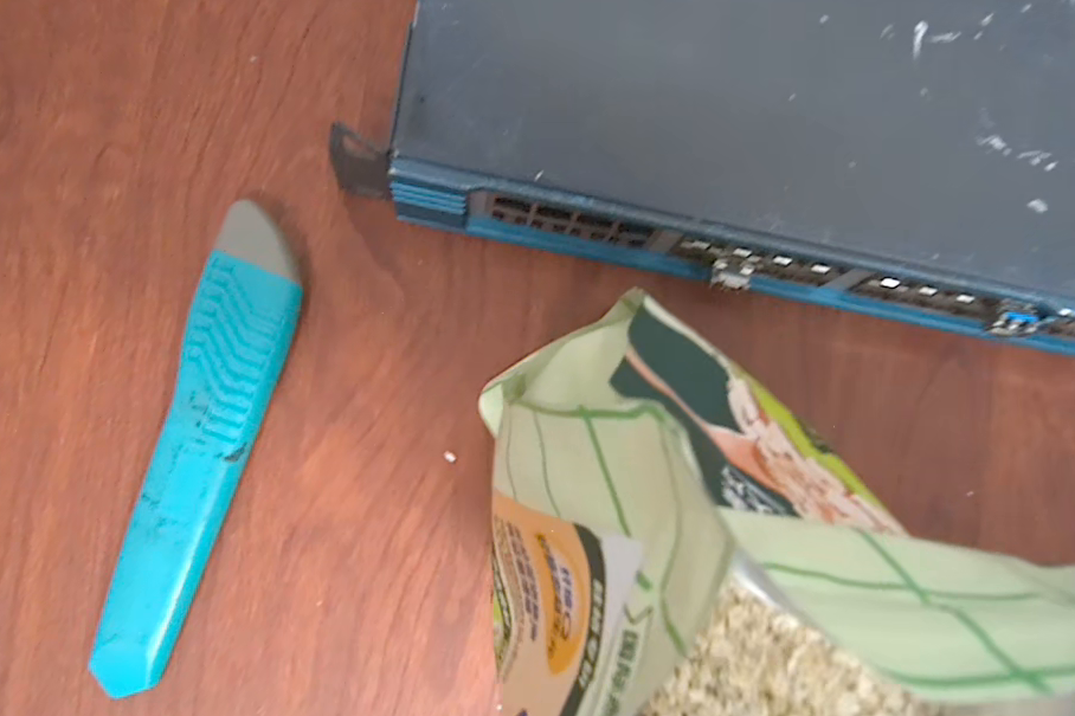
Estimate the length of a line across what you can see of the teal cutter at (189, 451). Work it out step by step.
Actual size: about 2.8 cm
Opposite edges: (159, 442), (242, 467)
Apparent size = sqrt((242 - 159)^2 + (467 - 442)^2) = 87 px
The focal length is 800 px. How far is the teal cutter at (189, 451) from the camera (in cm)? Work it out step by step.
Distance = focal length * actual size / apparent size = 800 * 2.8 / 87 = 25.7 cm
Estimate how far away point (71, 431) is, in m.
0.275
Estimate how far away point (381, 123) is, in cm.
29.1
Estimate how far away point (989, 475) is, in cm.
30.5
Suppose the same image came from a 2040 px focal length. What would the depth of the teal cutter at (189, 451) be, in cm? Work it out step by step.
Distance = focal length * actual size / apparent size = 2040 * 2.8 / 87 = 65.7 cm
